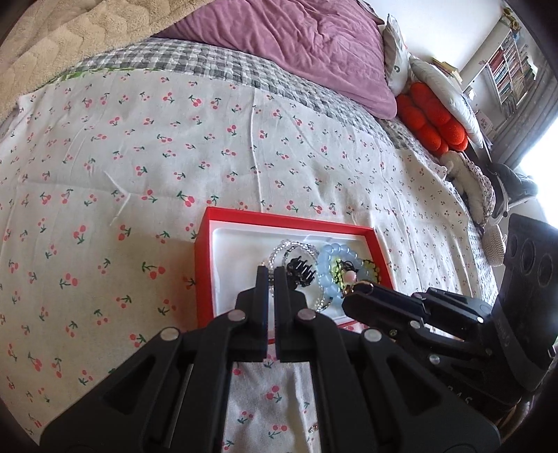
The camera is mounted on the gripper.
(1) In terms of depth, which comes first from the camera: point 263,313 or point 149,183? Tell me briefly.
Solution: The closer one is point 263,313.
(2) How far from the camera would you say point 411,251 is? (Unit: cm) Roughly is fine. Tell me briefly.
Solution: The camera is 32 cm from point 411,251.
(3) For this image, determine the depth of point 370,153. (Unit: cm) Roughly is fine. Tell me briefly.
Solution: The depth is 38 cm.
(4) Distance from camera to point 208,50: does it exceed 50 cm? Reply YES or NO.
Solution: NO
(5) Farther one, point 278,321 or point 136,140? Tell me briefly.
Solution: Point 136,140 lies farther out.
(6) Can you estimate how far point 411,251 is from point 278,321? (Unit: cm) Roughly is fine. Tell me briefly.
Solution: Best guess: 34 cm.
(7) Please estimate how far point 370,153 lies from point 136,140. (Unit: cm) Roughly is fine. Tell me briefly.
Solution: It's about 40 cm.
